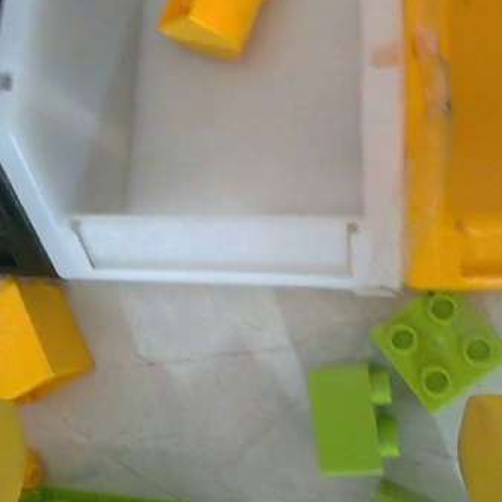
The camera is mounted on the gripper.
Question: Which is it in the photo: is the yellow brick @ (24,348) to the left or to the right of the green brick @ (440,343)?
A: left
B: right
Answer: A: left

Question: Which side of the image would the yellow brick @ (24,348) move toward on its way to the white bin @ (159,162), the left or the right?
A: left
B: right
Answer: B: right

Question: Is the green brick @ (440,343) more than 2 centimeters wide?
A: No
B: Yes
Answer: B: Yes

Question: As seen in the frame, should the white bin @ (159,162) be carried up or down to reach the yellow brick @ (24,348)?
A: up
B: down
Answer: B: down

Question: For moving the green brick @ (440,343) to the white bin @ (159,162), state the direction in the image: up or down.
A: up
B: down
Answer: A: up

